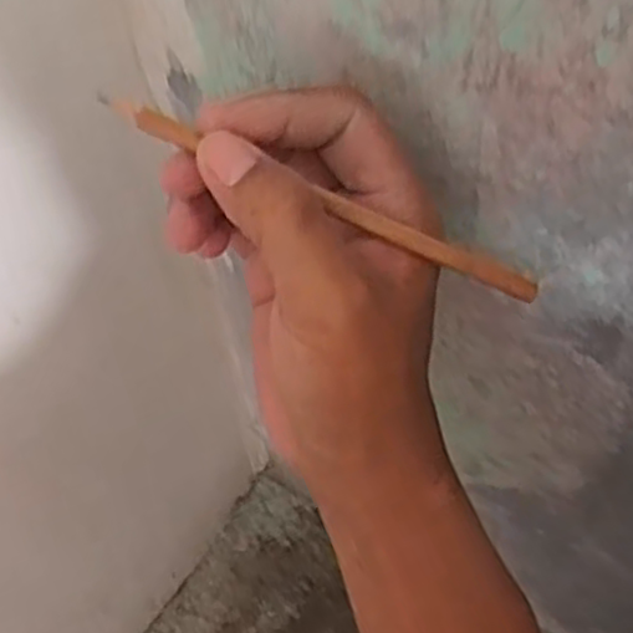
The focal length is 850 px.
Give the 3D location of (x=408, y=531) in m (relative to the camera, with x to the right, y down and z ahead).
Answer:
(0.032, 0.076, 0.292)

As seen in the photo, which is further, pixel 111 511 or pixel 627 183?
pixel 111 511

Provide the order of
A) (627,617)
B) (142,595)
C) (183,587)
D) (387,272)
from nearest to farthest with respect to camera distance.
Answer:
1. (387,272)
2. (627,617)
3. (142,595)
4. (183,587)

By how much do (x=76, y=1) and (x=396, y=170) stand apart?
0.155 metres

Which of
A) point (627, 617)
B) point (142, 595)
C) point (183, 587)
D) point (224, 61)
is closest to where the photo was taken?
point (224, 61)

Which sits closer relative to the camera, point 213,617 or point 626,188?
point 626,188

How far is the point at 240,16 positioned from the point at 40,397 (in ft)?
0.716

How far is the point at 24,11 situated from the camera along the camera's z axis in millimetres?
323

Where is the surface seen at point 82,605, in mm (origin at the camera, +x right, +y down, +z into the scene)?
(-157, 194, 564)

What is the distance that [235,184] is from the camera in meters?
0.256

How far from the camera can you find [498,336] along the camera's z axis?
1.251 feet

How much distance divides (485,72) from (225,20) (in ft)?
0.363

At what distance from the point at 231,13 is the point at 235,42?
1.3 centimetres

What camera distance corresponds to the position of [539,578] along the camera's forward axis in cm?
56.5

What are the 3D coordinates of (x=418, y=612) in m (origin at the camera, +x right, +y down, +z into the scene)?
(0.036, 0.105, 0.294)

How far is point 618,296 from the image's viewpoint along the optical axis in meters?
0.314

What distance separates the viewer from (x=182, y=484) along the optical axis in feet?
1.996

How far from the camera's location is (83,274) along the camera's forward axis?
16.21 inches

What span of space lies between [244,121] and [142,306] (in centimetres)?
21.2

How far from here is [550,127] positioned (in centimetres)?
27.6

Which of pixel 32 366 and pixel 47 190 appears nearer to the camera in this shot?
pixel 47 190

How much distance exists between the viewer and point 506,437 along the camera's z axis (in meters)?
0.445

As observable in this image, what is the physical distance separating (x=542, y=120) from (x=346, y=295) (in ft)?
0.292
